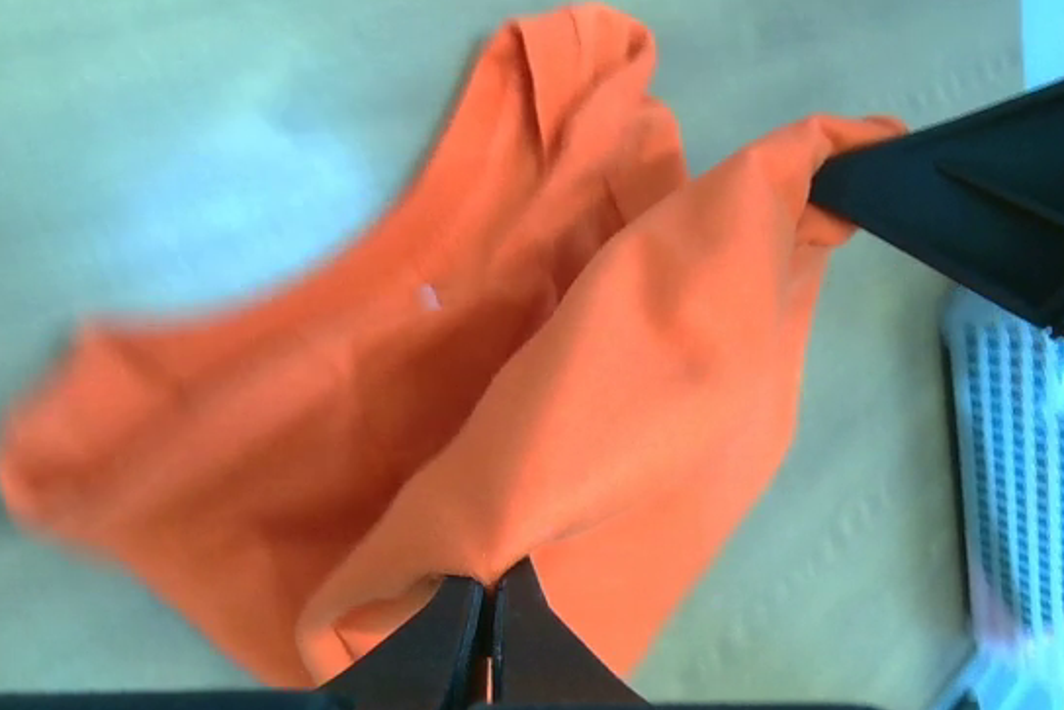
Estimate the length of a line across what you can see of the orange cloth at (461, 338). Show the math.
Real span ≈ 25.7 cm
Endpoints: (247, 666), (653, 46)
Apparent span = √((653 − 247)² + (666 − 46)²) = 741 px
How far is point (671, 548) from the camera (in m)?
0.254
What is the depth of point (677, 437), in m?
0.180
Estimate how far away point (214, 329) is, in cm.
21.0
